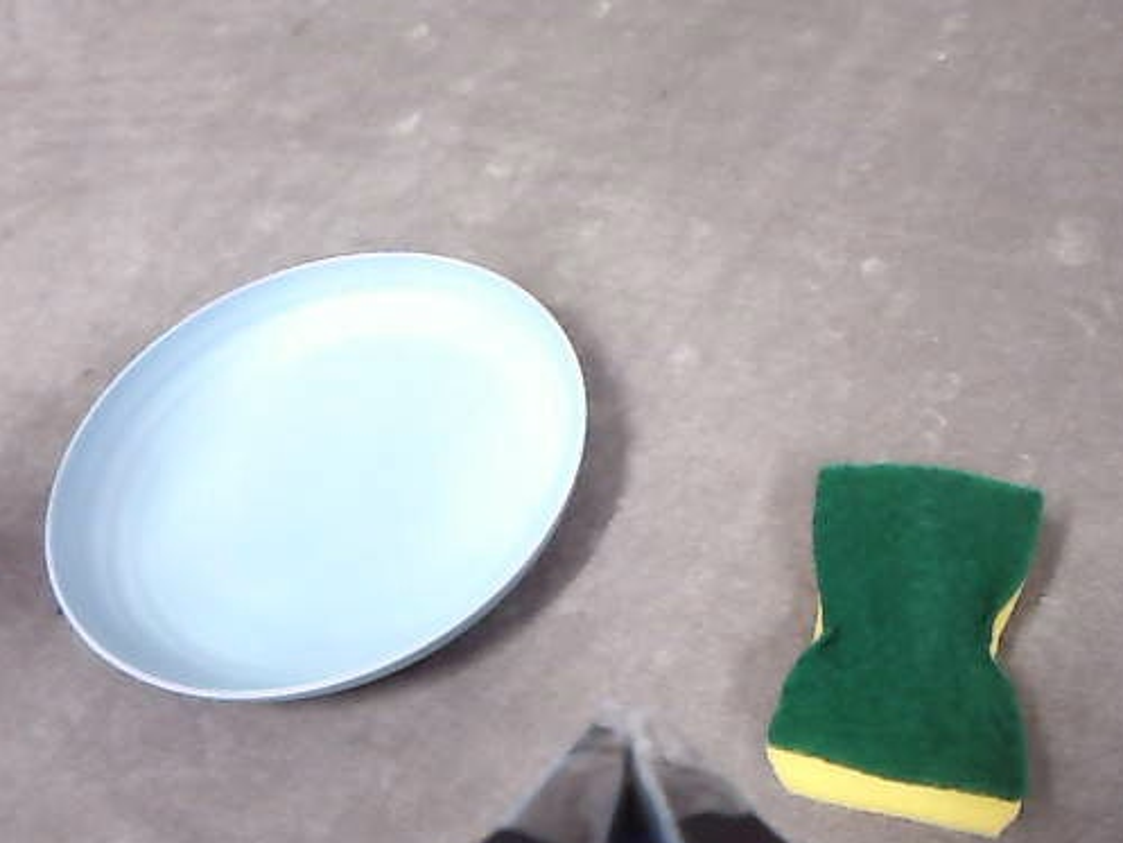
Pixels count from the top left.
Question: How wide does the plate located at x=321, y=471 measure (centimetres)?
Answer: 19.7 centimetres

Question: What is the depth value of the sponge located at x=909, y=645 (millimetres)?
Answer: 284 millimetres

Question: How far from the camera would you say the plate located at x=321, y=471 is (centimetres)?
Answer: 38.9 centimetres

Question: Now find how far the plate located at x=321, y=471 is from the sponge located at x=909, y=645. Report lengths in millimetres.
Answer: 228 millimetres

